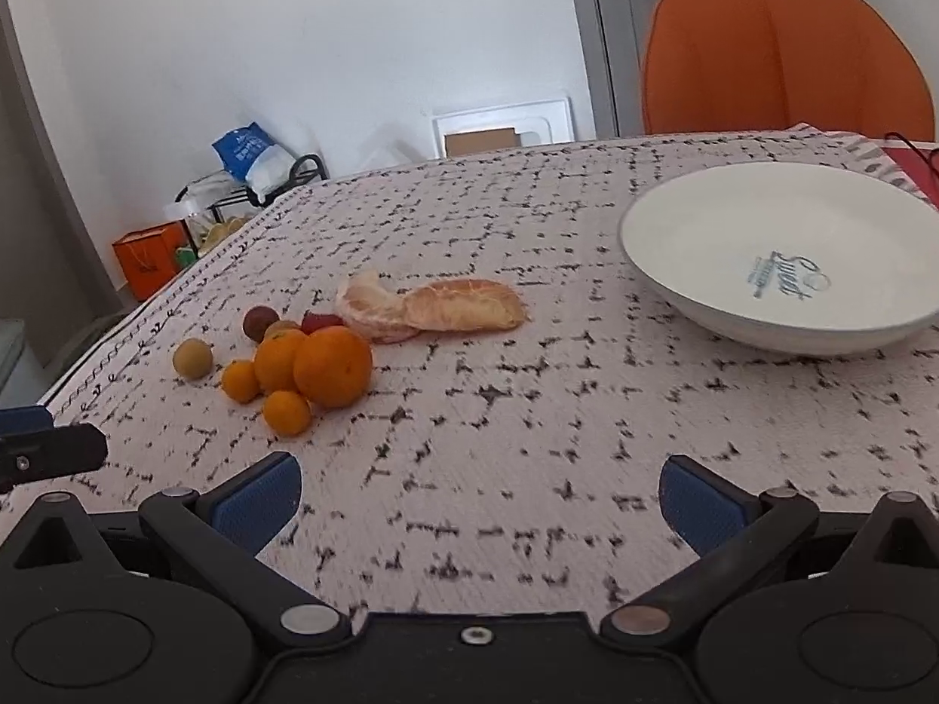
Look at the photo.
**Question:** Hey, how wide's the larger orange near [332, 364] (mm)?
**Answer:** 41 millimeters

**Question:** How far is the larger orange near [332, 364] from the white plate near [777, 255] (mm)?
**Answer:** 269 millimeters

